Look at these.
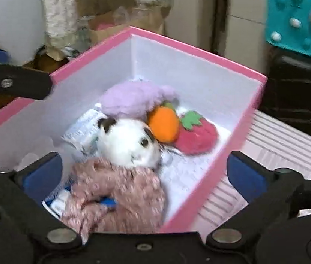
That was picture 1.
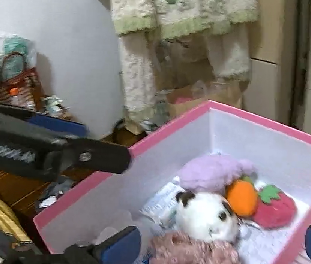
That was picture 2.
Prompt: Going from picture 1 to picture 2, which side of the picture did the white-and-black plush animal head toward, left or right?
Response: right

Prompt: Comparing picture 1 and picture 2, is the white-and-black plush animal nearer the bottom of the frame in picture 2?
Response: yes

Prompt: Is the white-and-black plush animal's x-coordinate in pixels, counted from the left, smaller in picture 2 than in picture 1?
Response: no

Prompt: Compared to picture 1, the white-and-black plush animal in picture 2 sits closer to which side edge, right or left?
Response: right

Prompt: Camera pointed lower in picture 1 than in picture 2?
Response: yes

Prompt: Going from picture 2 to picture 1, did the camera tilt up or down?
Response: down

